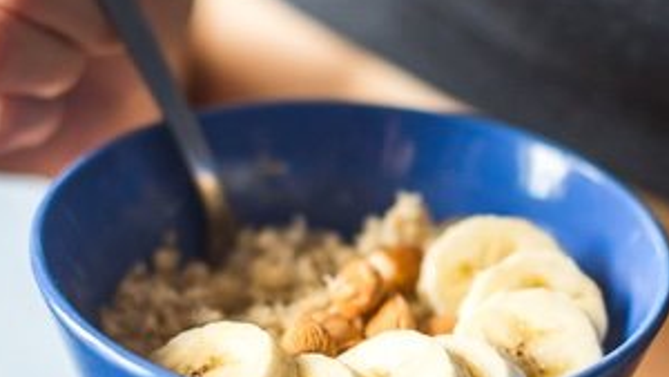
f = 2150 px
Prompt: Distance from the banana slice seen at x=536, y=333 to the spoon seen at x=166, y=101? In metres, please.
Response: 0.105 m

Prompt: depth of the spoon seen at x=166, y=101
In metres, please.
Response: 0.500 m

